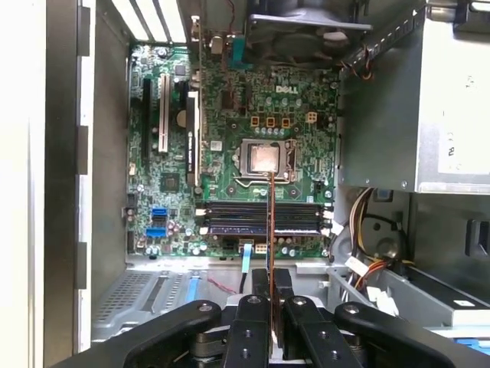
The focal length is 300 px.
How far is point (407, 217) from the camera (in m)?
0.39
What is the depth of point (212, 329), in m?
0.10
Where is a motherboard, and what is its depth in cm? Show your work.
Pixel: (218, 122)
Opposite edges: (229, 256), (232, 43)
Apparent span = √((232 - 229)² + (256 - 43)²) = 213 px
True span ≈ 24.2 cm
Distance = focal length × true span / apparent span = 300 × 24.2 / 213 = 34.1 cm
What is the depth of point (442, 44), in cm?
22.5
